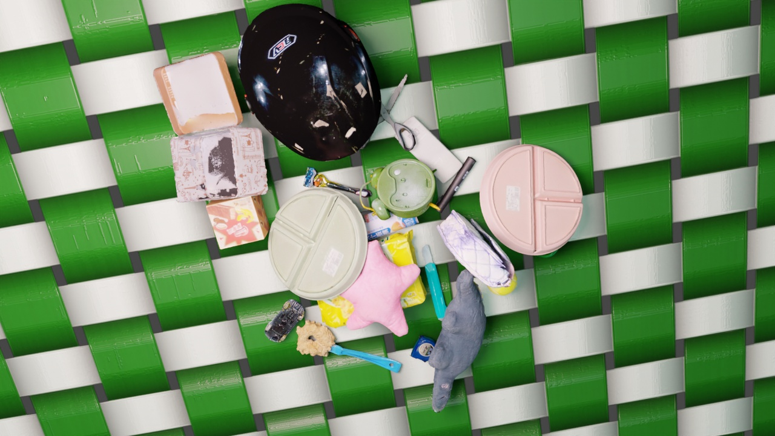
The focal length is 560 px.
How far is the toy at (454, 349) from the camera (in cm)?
119.6
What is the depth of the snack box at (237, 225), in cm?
112.7
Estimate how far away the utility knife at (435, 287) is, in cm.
122.1
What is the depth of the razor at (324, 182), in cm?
114.8
